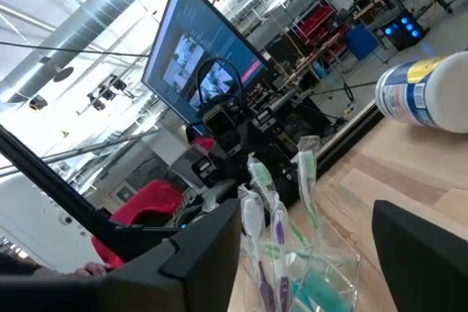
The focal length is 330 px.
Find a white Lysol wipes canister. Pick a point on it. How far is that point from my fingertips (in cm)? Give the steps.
Where the fingertips would meet: pixel (308, 213), depth ≈ 10.9 cm
White Lysol wipes canister: pixel (443, 93), depth ≈ 42.8 cm
Forward = object depth − fingertip depth = 42.8 − 10.9 = 31.9 cm
Right of the fingertips ≈ 20.7 cm
Down from the fingertips ≈ -10.2 cm
Total distance = √(forward² + right² + down²) = √(31.9² + 20.7² + (-10.2)²) = 39.4 cm
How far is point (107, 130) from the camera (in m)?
5.094
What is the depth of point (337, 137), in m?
0.838
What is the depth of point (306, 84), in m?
5.800
